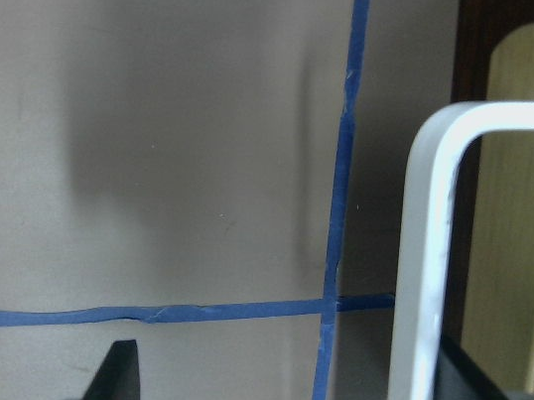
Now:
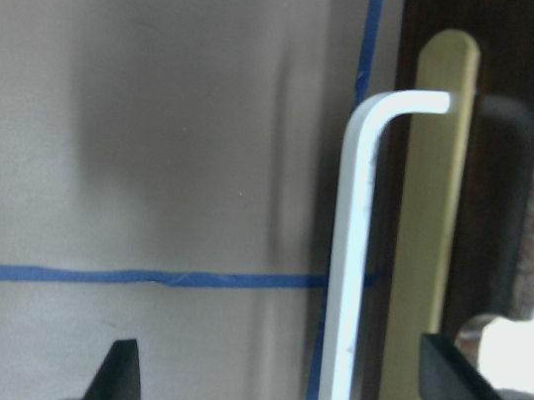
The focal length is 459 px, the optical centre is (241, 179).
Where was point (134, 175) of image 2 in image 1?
[99, 200]
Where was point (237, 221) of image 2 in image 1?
[221, 246]
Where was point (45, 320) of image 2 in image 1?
[6, 368]
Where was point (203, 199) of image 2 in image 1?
[181, 223]
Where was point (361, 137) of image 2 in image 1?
moved
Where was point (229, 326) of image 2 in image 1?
[218, 362]
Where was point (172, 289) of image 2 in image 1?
[150, 326]
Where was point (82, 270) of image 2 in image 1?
[46, 311]
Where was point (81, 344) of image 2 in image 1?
[50, 393]
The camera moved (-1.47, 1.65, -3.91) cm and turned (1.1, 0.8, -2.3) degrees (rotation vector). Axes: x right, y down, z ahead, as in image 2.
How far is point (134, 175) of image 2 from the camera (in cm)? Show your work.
Same point in image 1: (99, 200)
Lens distortion: small
With the camera's turn undone = (99, 200) rotated by (-1.1, -0.8, 2.3) degrees = (91, 203)
Shift in x = 91 − 134 = -43 px
Pixels from centre = 91 − 241 = -150 px
Depth = (focal length × move right − pixels from centre × move ahead) ÷ shift = (459 × (-1.47) − (-150) × (-3.91)) ÷ (-43) = (-674.73 − 586.5) ÷ (-43) = -1261.23 ÷ (-43) = 29.3 cm
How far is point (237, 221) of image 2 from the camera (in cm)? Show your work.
Same point in image 1: (221, 246)
Lens distortion: small
With the camera's turn undone = (221, 246) rotated by (-1.1, -0.8, 2.3) degrees = (212, 254)
Shift in y = 254 − 221 = 33 px
Pixels from centre = 254 − 179 = 75 px
Depth = (focal length × move down − pixels from centre × move ahead) ÷ shift = (459 × 1.65 − 75 × (-3.91)) ÷ 33 = (757.35 − (-293.25)) ÷ 33 = 1050.6 ÷ 33 = 31.8 cm
